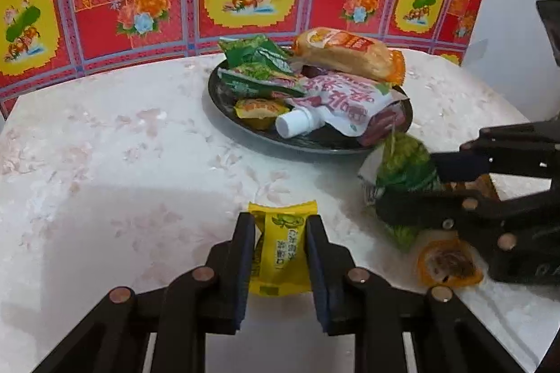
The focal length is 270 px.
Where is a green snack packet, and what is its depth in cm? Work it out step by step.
Pixel: (251, 50)
Opposite edges: (221, 49), (287, 55)
Span in the image = sqrt((287 - 221)**2 + (55 - 49)**2) = 66 px
True span ~ 4.8 cm
Depth = focal length * true span / span in the image = 270 * 4.8 / 66 = 19.6 cm
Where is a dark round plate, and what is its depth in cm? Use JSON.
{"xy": [326, 141], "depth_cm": 16.9}
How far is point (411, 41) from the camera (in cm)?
42.5
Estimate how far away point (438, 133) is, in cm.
22.5
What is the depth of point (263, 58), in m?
0.184
